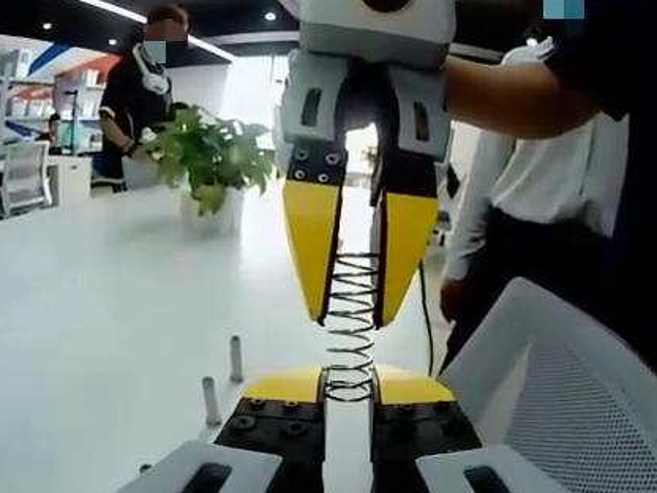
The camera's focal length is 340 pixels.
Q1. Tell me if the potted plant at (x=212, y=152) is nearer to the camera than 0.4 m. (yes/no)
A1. no

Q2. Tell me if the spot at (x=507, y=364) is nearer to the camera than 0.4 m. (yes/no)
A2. yes

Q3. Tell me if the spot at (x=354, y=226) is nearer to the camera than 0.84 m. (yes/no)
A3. no

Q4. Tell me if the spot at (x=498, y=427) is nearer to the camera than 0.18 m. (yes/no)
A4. no

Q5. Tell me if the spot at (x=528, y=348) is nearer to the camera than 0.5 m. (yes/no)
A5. yes

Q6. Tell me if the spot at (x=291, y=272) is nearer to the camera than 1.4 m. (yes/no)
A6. yes

